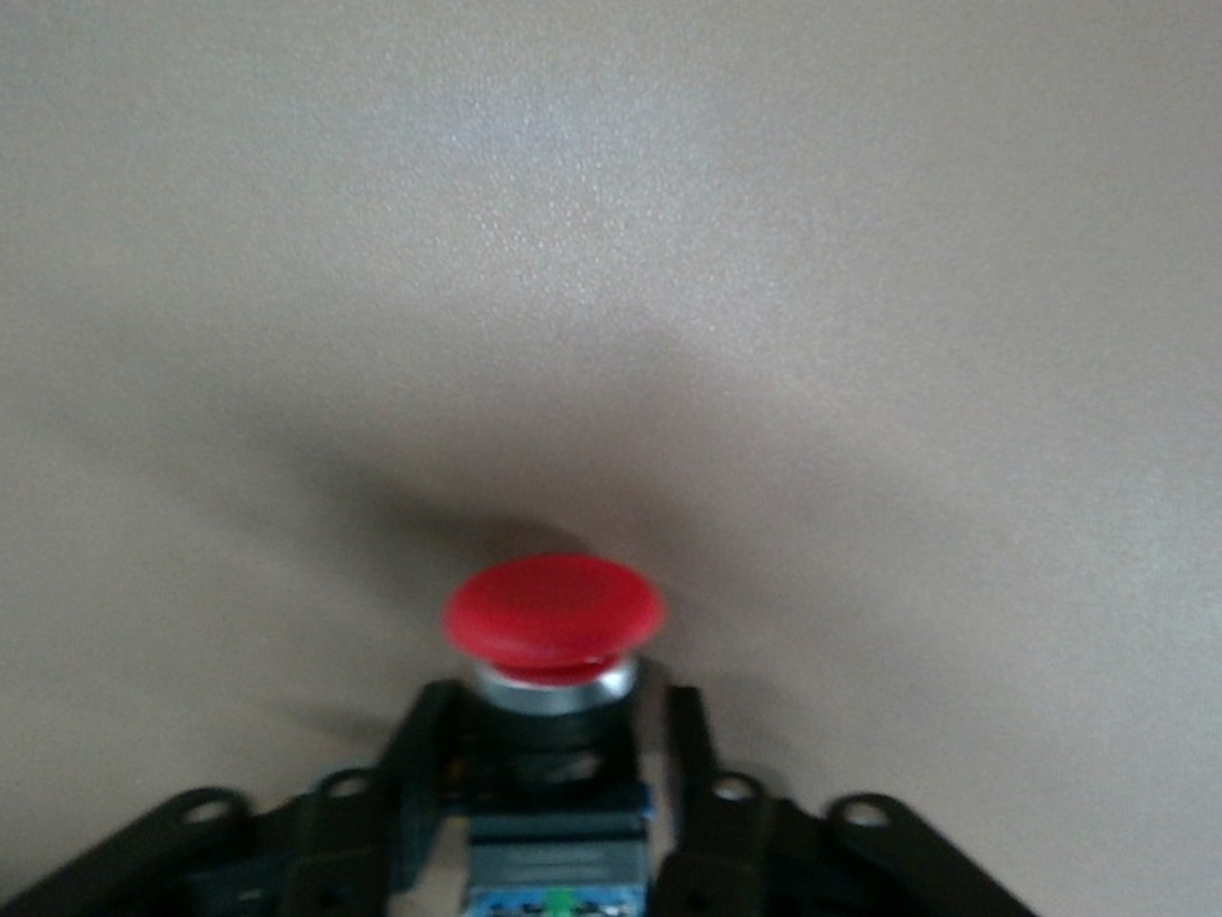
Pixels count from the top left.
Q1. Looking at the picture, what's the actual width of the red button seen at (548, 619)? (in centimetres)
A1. Somewhere near 2.6 centimetres.

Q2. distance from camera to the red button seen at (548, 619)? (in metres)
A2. Somewhere near 0.131 metres.

